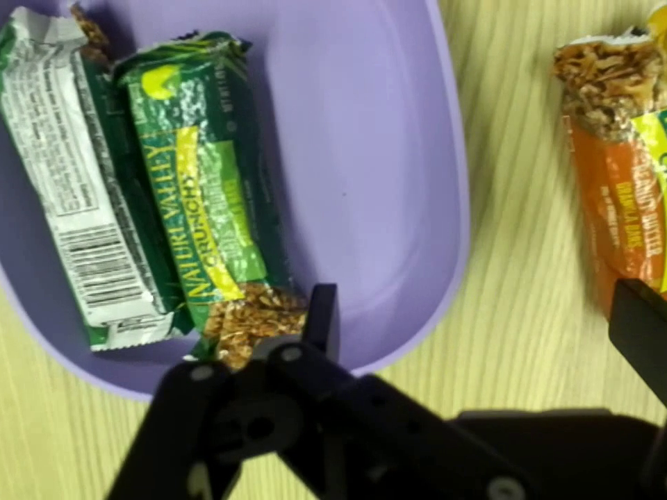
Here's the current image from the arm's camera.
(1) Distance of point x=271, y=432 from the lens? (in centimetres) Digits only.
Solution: 10.2
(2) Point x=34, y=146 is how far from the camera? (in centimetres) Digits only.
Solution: 19.4
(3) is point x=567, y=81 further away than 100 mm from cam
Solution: Yes
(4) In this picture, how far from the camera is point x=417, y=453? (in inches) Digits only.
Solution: 3.0
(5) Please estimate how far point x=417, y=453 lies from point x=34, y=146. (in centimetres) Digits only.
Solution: 18.2
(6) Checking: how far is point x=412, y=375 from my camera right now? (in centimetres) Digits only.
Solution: 23.3
